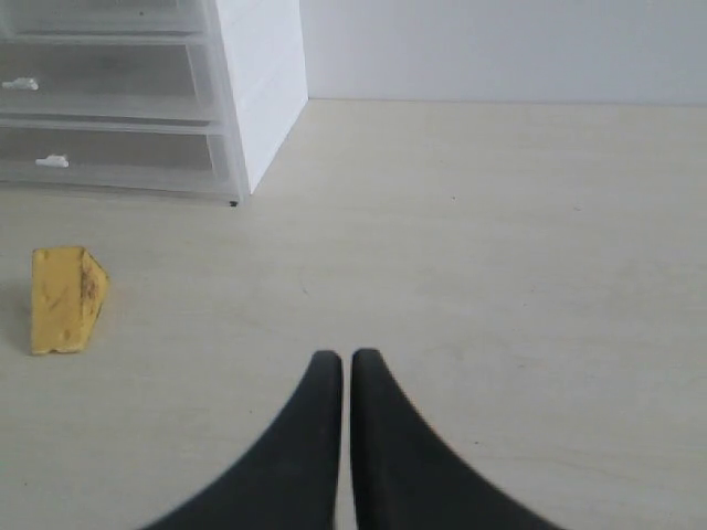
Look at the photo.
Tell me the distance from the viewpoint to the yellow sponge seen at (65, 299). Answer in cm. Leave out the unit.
36.6
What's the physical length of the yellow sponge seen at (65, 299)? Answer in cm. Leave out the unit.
7.2
